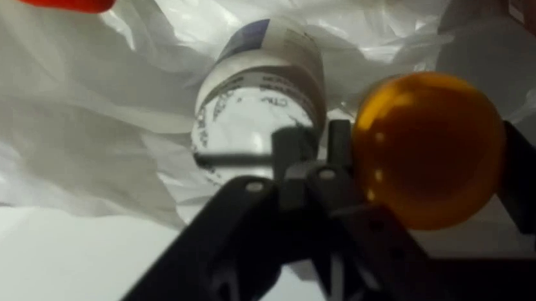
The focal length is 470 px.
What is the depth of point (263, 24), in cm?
20.2
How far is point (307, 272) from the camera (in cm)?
28.1
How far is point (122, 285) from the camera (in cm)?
28.7
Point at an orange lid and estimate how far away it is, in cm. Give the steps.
Position in the image: (428, 130)
Opposite edges: (428, 73), (428, 229)
Size in the image = 229 - 73 = 156 px
Real size ≈ 4.8 cm
Distance = focal length * real size / size in the image = 470 * 4.8 / 156 = 14.5 cm
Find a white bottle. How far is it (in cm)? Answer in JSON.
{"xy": [262, 88], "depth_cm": 14.3}
